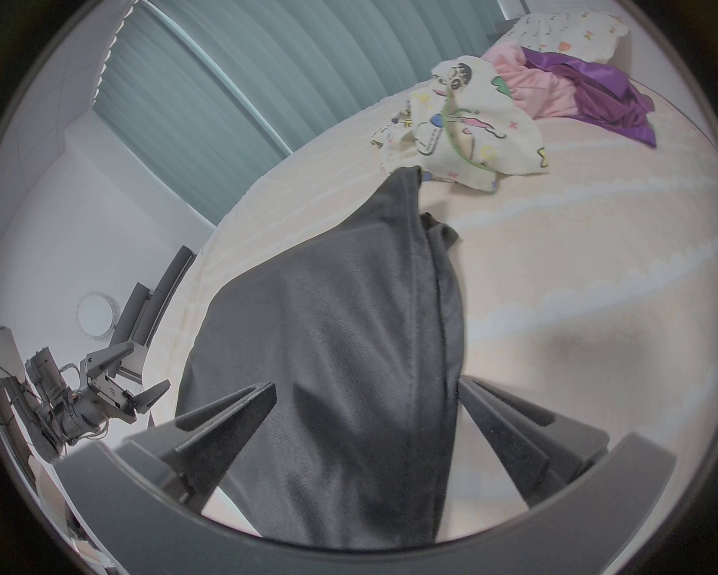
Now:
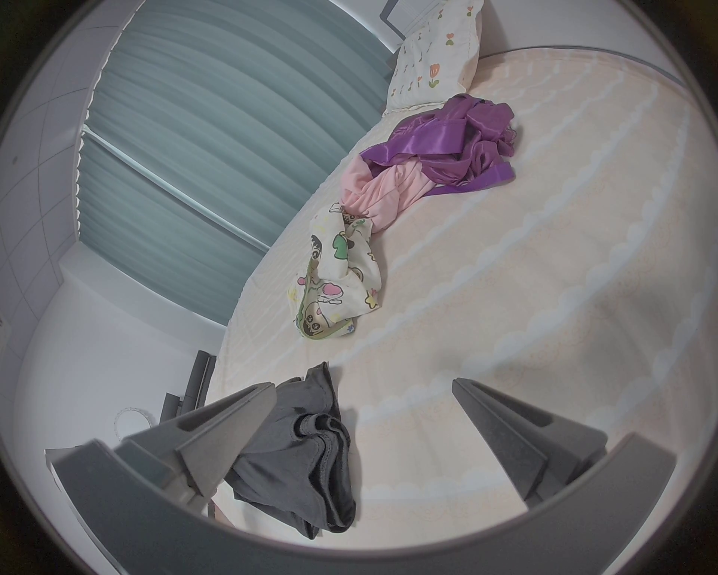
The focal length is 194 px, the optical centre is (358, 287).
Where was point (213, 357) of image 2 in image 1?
[195, 255]
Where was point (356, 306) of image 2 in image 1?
[519, 155]
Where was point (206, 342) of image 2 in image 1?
[192, 239]
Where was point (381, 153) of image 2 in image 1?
[537, 57]
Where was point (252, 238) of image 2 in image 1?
[280, 139]
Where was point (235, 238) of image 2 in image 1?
[261, 133]
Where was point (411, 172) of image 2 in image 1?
[563, 88]
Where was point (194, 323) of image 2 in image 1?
[186, 216]
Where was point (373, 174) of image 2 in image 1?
[525, 67]
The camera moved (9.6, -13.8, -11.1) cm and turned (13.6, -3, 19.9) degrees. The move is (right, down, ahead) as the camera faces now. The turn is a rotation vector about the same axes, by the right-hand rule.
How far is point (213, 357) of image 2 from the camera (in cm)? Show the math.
Match in image 1: (195, 255)
Lens distortion: too large to triangulate
Estimated depth ≈ 202.9 cm
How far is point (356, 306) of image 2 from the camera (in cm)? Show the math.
Match in image 1: (519, 155)
Lens distortion: too large to triangulate
Estimated depth ≈ 23.5 cm
